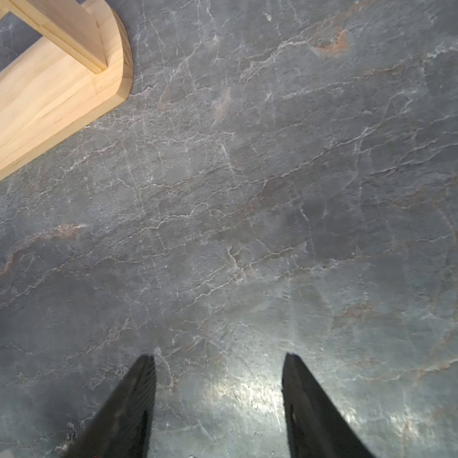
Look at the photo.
[request] Using the camera on my hand, how far up or down is the jewelry display stand at (28,100) from where I point?
1) up 5.9 centimetres
2) down 5.9 centimetres
[reply] 1
[request] how far forward along the tool axis is the jewelry display stand at (28,100) relative to the finger tips
1) 5.3 centimetres
2) 10.4 centimetres
3) 20.5 centimetres
4) 40.3 centimetres
[reply] 3
[request] Which way to the jewelry display stand at (28,100) from the tool tip, left or right?
1) left
2) right
[reply] 1
